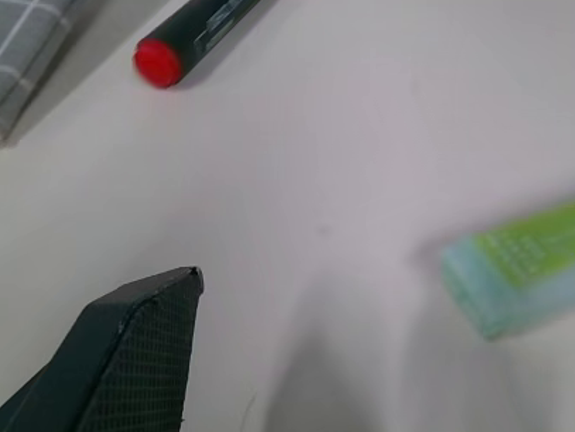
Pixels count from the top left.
Say the depth of pixel [495, 418]. Tell me briefly.
Answer: Roughly 112 mm.
How far would I have to move to get from pixel [495, 418] to pixel [288, 311] in a straight line? Tell me briefly.
Answer: approx 53 mm
What distance is pixel [288, 311] from the camera at? Tell me briefly.
Answer: It's roughly 136 mm from the lens.
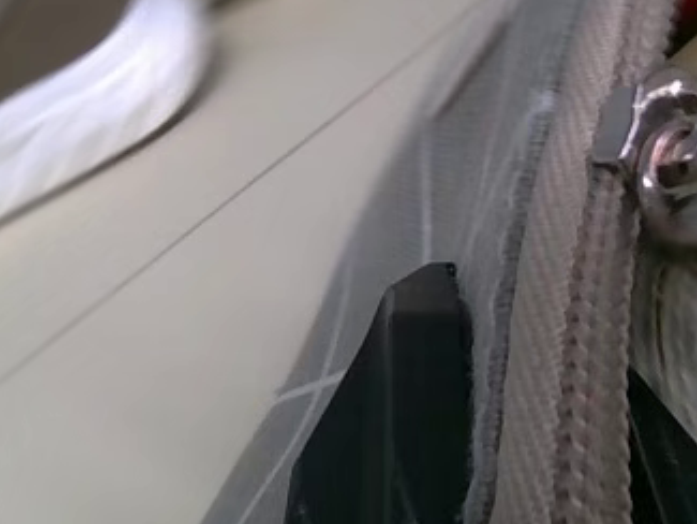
Say the depth of pixel [387, 308]. Tell me briefly.
Answer: Roughly 73 mm.
How far would I have to move to get from pixel [144, 136] to pixel [509, 475] in a straight line? Tell me briefly.
Answer: approx 289 mm
What distance is pixel [655, 215] from the camera at? Tell me briefly.
Answer: It's roughly 70 mm from the lens.
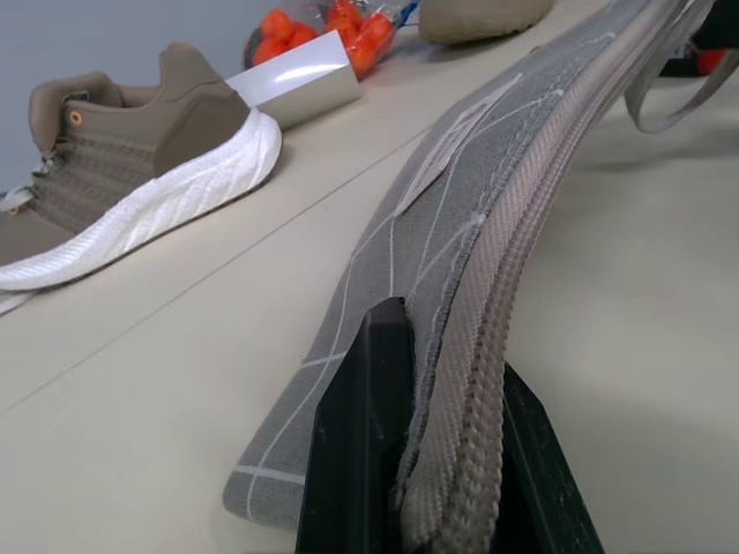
Say the depth of pixel [176, 167]. Tell me briefly.
Answer: Roughly 323 mm.
How far would I have to move to get from pixel [345, 127] to pixel [97, 165] in a straight line? Tell me briefly.
Answer: approx 191 mm
What distance is pixel [219, 181] from the camera at? Tell me briefly.
Answer: It's roughly 331 mm from the lens.
